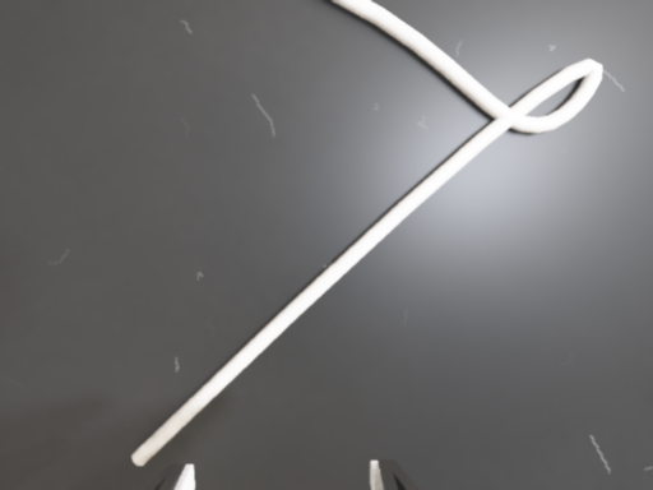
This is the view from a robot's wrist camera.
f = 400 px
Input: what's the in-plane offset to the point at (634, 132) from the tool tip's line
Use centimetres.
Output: right by 15.7 and up by 9.5
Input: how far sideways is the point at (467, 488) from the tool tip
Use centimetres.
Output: right by 8.1
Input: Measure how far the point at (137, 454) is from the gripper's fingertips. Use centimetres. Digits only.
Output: 11.1
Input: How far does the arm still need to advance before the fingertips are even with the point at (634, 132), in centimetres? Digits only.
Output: 10.3
